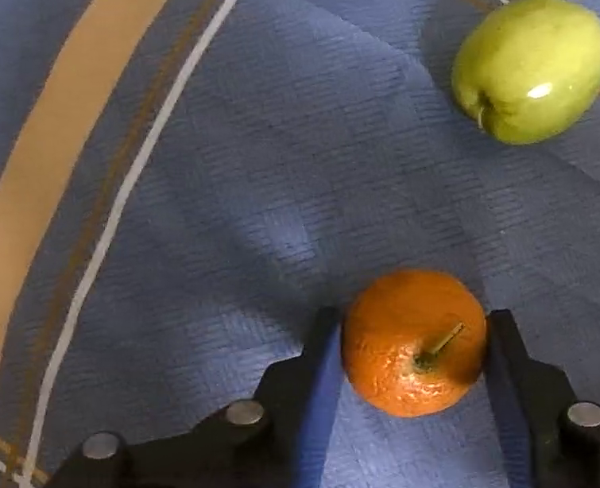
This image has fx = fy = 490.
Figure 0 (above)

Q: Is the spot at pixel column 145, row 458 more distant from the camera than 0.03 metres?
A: Yep
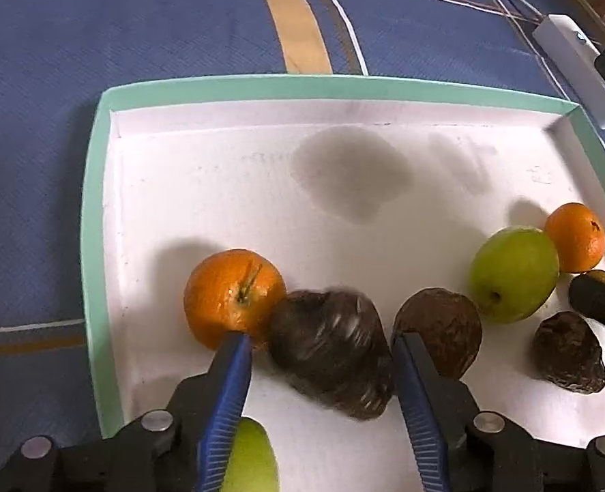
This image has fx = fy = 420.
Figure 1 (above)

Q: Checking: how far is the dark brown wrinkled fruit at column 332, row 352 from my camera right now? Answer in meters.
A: Approx. 0.119 metres
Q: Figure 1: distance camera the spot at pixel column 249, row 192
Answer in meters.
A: Approx. 0.176 metres
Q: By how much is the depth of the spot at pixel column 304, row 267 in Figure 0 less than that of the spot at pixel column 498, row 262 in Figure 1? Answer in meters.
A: 0.027 metres
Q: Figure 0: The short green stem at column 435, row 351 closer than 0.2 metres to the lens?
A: Yep
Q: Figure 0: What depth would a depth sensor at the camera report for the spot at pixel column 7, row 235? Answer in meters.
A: Approx. 0.133 metres
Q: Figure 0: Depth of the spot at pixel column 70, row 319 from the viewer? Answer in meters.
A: Approx. 0.131 metres
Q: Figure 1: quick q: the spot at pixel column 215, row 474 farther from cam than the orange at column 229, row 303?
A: Nope
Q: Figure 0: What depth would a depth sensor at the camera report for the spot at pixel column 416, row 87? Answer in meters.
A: Approx. 0.134 metres
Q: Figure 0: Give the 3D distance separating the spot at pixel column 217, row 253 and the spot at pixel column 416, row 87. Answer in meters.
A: Approx. 0.074 metres
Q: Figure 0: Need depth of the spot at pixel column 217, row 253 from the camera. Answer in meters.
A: Approx. 0.132 metres
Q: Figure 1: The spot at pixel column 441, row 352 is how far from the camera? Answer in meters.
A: Approx. 0.140 metres
